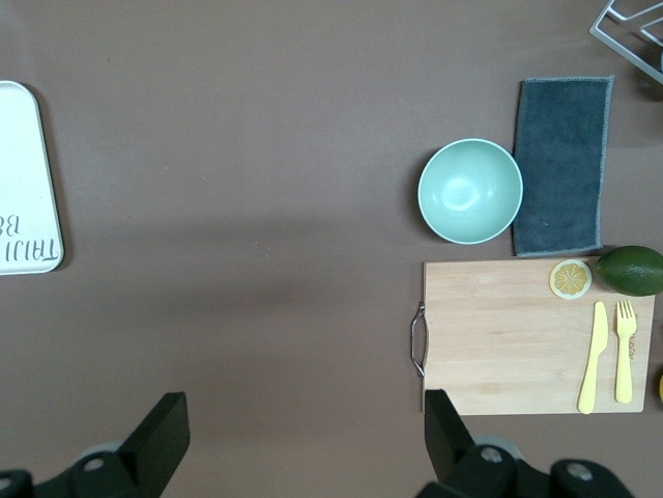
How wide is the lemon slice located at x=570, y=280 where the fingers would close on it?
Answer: approximately 2.4 inches
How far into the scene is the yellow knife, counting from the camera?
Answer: approximately 22.7 inches
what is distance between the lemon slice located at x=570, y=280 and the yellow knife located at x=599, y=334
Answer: approximately 3.8 inches
